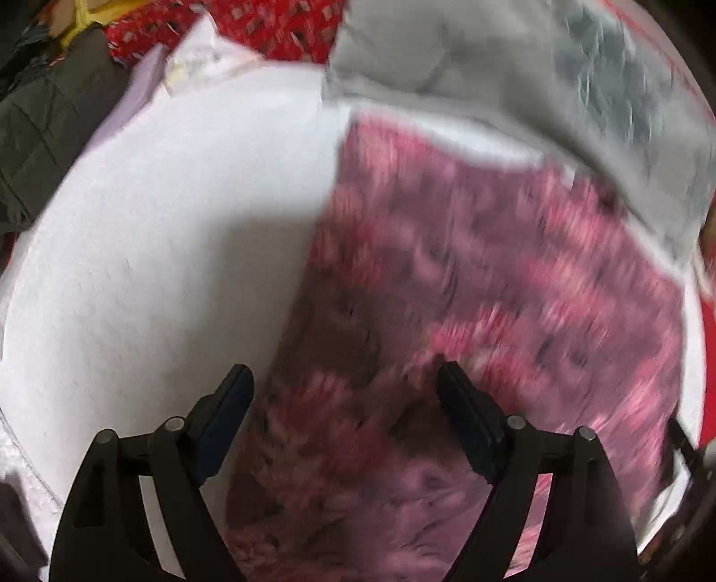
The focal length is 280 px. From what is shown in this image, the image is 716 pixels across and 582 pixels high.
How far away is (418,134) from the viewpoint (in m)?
0.151

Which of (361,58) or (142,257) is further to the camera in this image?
(361,58)

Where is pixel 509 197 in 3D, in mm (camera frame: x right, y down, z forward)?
(105, -61, 147)

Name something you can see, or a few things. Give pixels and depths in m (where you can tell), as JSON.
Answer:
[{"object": "grey garment", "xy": [470, 62]}, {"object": "pink patterned garment", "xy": [483, 286], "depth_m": 0.122}, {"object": "dark quilted jacket", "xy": [40, 134]}, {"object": "white sheet", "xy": [179, 251], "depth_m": 0.145}]

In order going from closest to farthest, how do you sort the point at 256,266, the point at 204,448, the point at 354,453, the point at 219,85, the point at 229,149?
the point at 204,448, the point at 354,453, the point at 256,266, the point at 229,149, the point at 219,85

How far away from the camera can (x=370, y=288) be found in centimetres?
12.1

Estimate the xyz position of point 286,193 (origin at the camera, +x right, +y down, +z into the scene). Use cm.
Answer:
(-3.9, -6.3, 16.4)

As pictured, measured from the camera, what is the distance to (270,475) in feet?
0.291

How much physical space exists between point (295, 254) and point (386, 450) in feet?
0.349

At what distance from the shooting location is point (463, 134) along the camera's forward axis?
20.8 cm

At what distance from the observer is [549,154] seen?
0.678ft

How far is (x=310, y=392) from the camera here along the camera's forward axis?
0.330 ft

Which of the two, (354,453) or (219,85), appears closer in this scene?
(354,453)

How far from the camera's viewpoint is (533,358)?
0.336ft

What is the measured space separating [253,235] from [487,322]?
13.2 centimetres

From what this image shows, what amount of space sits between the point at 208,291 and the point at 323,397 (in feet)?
0.280

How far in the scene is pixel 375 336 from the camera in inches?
4.33
